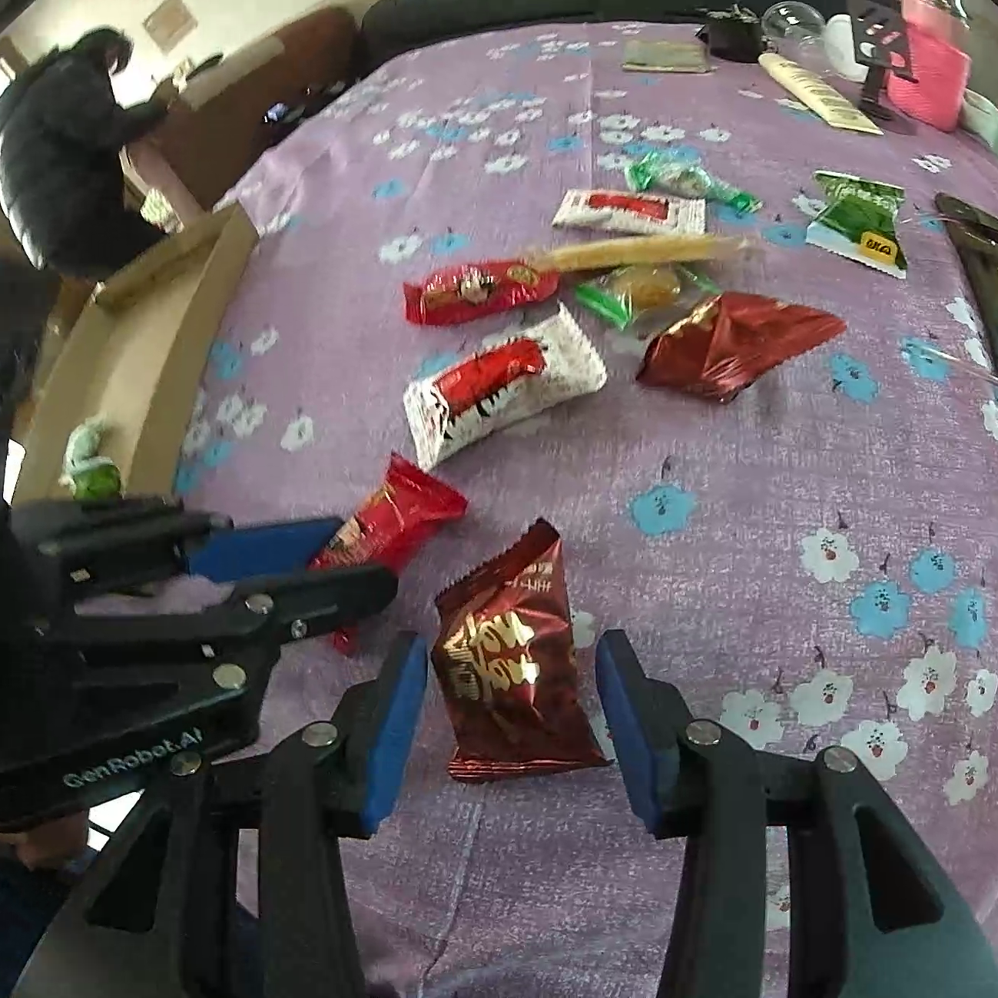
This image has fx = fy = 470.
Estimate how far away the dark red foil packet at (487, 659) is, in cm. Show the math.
True span ~ 3.6 cm
Edge pixels: (434, 671), (572, 642)
Span in pixels = sqrt((572 - 434)**2 + (671 - 642)**2) = 141 px
Depth = focal length * true span / span in pixels = 470 * 3.6 / 141 = 12.0 cm
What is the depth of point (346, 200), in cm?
27.2
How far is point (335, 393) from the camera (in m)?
0.20
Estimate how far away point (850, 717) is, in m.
0.11
